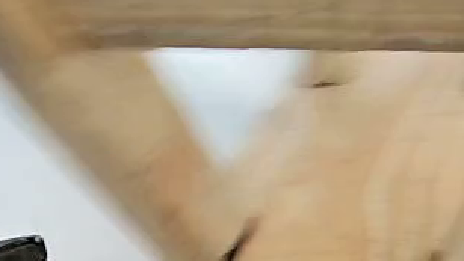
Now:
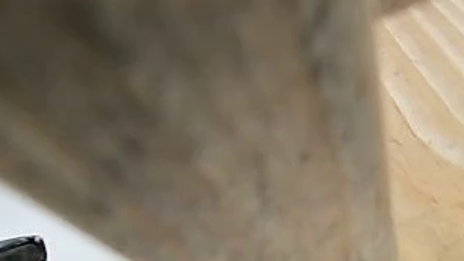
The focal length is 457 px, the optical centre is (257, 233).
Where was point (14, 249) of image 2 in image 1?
on the gripper
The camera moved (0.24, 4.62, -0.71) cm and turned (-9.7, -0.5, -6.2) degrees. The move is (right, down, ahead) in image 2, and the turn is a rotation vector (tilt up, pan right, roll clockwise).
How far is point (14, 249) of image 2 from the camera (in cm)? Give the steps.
Match in image 1: it moves with the camera, so can't triangulate
Depth by eye ≈ 8.8 cm
